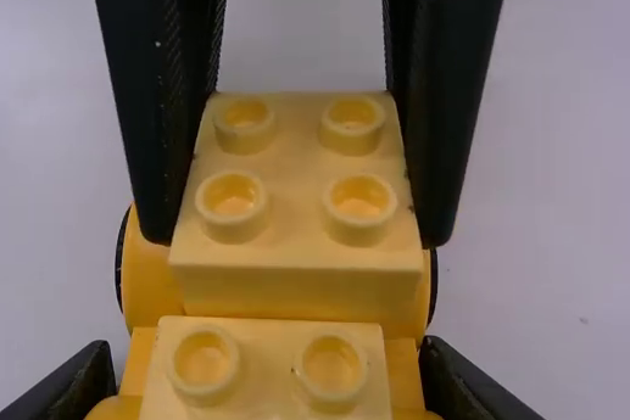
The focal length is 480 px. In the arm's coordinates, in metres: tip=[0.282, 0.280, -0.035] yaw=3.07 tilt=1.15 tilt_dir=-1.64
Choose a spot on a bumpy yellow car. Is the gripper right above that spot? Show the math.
Bumpy yellow car: pixel (299, 294)
Where the gripper would land: (267, 366)
Offset right in the picture ≈ 0.005 m
Offset up in the picture ≈ -0.003 m
Picture right, in the arm's axes = (cos(yaw), sin(yaw)) = (cos(3.07), sin(3.07)) = (-0.997, 0.072)
Picture up, in the arm's axes = (-sin(yaw), cos(yaw)) = (-0.072, -0.997)
Move = offset right × picture right + offset up × picture up = 0.005 × (-0.997, 0.072) + (-0.003) × (-0.072, -0.997) = (-0.005, 0.003) m
New position = tip + move = (0.282, 0.280) + (-0.005, 0.003) = (0.277, 0.283) m
Distance to move = √((-0.005)² + 0.003²) = 0.006 m
Lined up (within 0.02 m)? 0.006 < 0.02, so yes
